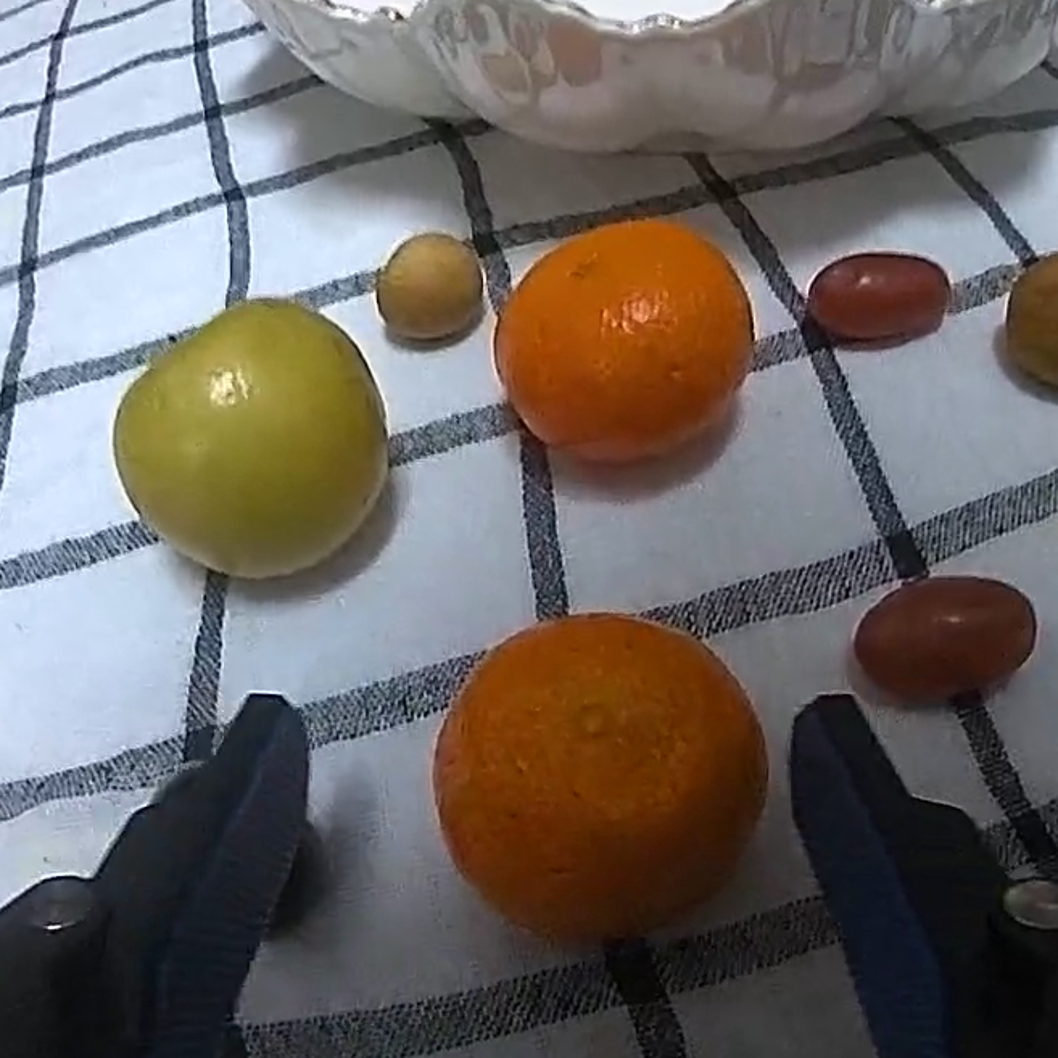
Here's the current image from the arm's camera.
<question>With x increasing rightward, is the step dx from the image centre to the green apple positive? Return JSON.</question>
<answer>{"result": "no"}</answer>
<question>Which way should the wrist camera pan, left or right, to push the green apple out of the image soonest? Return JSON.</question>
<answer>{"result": "right"}</answer>
